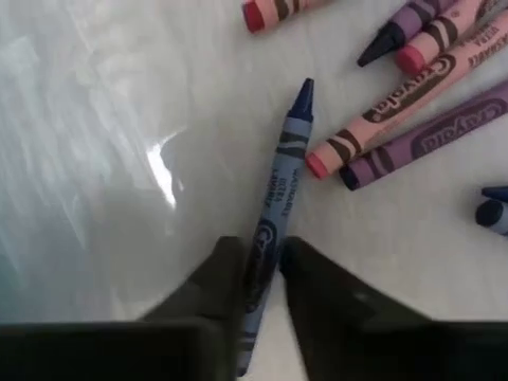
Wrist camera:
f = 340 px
1. With the purple crayon at (403, 16) as the reference, is the blue crayon at (290, 151) to its left or right in the image?
left
2. The purple crayon at (403, 16) doesn't move. Which way, right or left, does the grey-blue crayon at (500, 217) need to travel in the image to reach it?
left
3. If the robot picked up the purple crayon at (403, 16) and carried it over to the grey-blue crayon at (500, 217), would it move up or down in the image?
down
4. In the image, does the blue crayon at (290, 151) appear up or down from the purple crayon at (403, 16)?
down
